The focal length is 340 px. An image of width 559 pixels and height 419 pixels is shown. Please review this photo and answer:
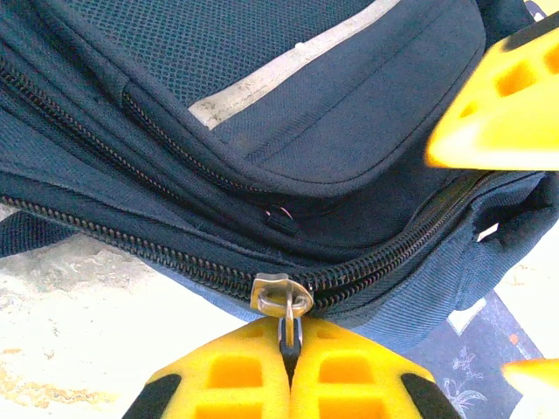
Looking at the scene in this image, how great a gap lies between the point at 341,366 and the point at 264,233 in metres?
0.054

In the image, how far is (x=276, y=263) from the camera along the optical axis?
0.324ft

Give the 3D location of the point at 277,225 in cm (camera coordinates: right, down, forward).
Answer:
(0.0, 0.5, 11.8)

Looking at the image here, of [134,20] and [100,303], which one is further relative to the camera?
[100,303]

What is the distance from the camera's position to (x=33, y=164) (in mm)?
88

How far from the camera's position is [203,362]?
6.8 cm

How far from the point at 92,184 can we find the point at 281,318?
0.200 ft

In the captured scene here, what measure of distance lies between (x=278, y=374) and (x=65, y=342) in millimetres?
140

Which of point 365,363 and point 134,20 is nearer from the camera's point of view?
point 365,363

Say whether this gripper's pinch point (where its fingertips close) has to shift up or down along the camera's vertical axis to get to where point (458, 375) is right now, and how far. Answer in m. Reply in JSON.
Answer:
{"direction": "down", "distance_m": 0.090}

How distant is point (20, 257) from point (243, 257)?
12.4 centimetres

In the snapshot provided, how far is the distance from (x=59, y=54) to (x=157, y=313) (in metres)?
0.125

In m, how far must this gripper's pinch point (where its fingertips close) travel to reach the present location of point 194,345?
0.106

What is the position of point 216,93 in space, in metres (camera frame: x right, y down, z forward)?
(-0.021, -0.040, 0.119)

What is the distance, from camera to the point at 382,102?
0.147m

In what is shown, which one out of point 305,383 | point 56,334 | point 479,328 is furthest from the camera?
point 479,328

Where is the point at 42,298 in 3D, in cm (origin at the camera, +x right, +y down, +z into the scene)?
(-10.9, 4.1, 15.7)

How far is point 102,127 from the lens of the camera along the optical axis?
0.340 feet

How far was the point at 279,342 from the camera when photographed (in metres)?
0.076

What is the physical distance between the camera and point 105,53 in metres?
0.100

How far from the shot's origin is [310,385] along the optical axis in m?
0.060

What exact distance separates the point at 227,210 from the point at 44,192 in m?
0.050

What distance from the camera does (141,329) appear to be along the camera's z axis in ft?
0.564

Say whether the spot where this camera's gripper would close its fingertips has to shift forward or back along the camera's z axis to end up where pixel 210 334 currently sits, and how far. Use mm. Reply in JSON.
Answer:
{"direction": "forward", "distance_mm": 92}

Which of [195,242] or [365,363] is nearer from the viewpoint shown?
[365,363]

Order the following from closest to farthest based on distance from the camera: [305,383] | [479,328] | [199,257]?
[305,383]
[199,257]
[479,328]

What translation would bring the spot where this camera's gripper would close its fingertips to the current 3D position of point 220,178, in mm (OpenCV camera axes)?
(-20, -44, 15)
